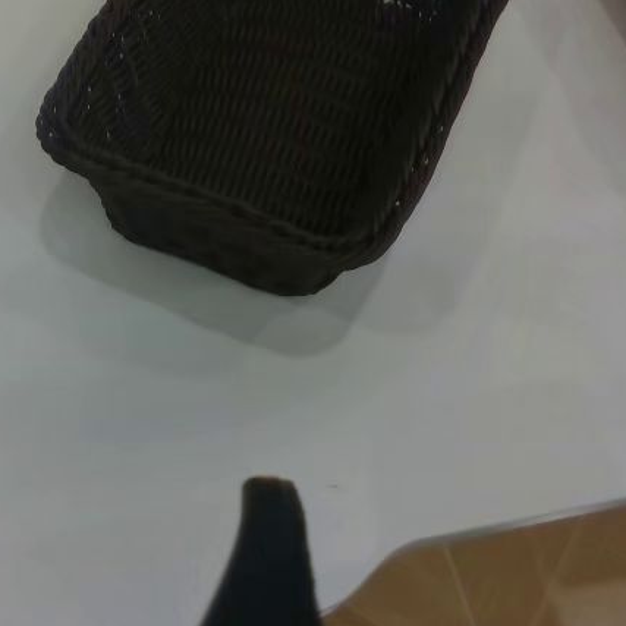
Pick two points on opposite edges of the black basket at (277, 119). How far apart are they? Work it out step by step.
Real size ≈ 20.4 cm
Opposite edges: (100, 9), (439, 157)
Size in pixels = sqrt((439 - 100)^2 + (157 - 9)^2) = 370 px
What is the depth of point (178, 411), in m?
0.507
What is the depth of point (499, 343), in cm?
52.4
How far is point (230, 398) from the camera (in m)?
0.510
